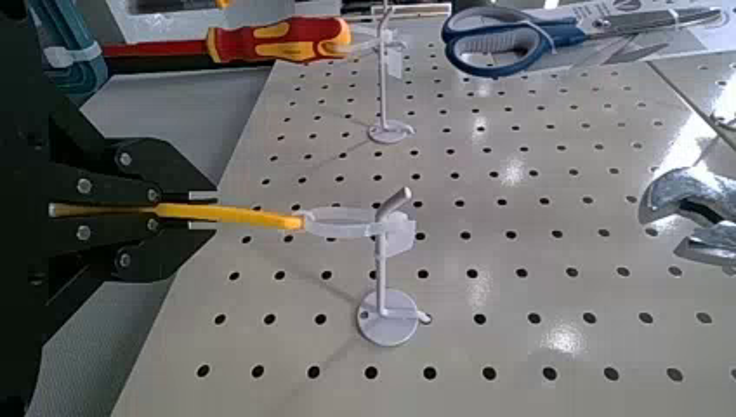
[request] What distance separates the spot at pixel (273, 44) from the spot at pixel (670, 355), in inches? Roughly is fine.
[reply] About 12 inches apart.
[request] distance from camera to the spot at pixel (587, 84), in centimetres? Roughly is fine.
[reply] 36 centimetres or so.
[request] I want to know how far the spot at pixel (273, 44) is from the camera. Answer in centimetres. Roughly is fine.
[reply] I'd estimate 26 centimetres.
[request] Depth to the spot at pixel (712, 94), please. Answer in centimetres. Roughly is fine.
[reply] That's 33 centimetres.
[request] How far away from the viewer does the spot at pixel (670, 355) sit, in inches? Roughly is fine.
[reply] The spot at pixel (670, 355) sits about 7 inches away.
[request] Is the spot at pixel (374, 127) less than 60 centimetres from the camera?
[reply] Yes
